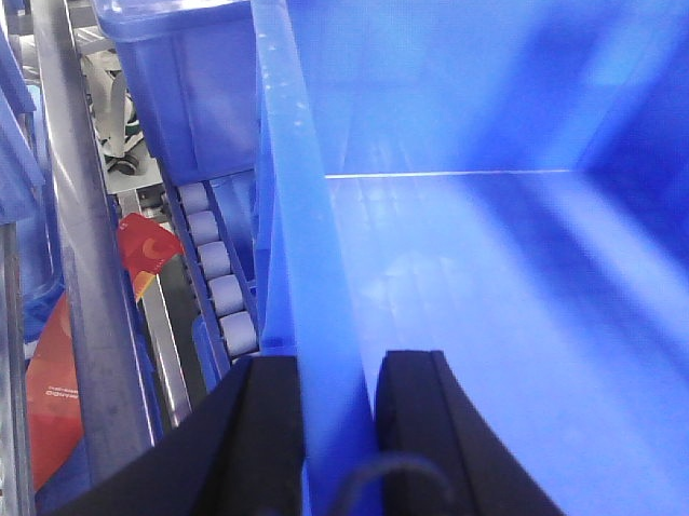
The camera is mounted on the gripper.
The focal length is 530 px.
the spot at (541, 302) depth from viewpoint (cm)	34.1
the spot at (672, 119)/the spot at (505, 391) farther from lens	spot at (672, 119)
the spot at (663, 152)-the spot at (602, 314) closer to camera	spot at (602, 314)
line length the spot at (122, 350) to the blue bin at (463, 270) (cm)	23.3
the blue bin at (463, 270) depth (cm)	34.8
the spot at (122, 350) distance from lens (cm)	36.1
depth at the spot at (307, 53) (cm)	30.2
